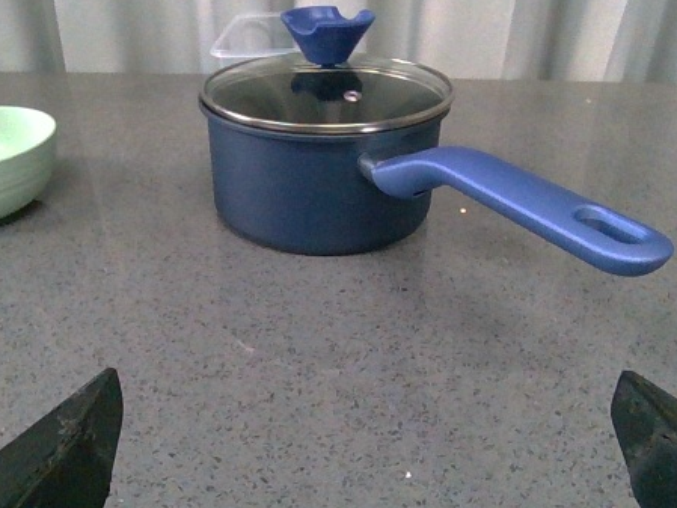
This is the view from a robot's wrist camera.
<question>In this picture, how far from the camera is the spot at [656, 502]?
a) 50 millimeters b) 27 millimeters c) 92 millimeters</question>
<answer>c) 92 millimeters</answer>
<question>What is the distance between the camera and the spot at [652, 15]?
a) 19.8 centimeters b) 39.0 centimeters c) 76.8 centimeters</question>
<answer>c) 76.8 centimeters</answer>
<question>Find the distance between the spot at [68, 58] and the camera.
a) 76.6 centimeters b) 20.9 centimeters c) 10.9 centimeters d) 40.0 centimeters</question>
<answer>a) 76.6 centimeters</answer>
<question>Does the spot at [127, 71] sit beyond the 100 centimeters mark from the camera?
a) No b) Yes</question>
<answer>a) No</answer>
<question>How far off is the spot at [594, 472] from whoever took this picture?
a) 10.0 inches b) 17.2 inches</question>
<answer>a) 10.0 inches</answer>
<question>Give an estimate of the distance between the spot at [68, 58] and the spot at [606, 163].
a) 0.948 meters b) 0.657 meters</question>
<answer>b) 0.657 meters</answer>
